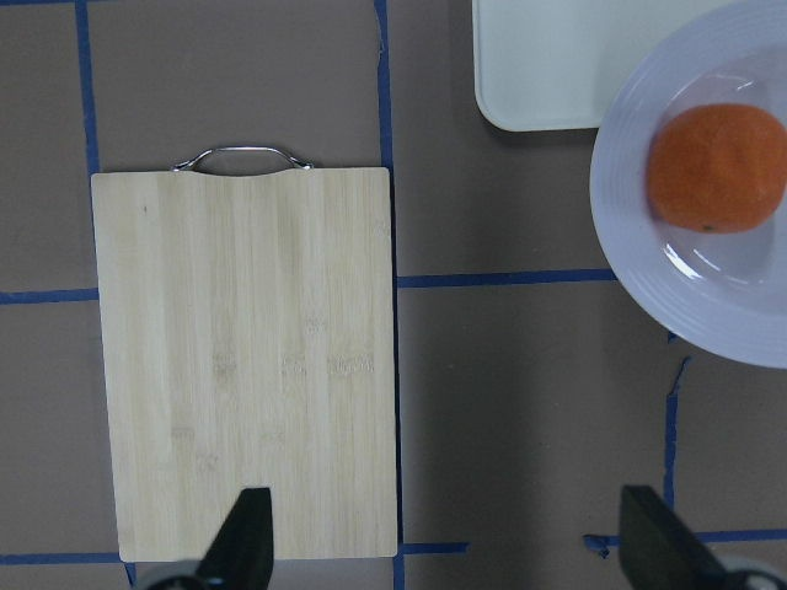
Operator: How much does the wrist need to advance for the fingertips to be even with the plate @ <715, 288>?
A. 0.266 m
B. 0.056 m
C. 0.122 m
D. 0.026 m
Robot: A.
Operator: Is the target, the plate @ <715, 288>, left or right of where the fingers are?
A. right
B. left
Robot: A.
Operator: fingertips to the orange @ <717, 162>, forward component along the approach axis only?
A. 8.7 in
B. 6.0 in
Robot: A.
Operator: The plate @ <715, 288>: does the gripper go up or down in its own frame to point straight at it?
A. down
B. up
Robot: B.
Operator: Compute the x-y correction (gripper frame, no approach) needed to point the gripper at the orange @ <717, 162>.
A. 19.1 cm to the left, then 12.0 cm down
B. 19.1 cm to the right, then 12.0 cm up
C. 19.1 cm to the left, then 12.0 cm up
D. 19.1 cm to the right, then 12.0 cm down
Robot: B.
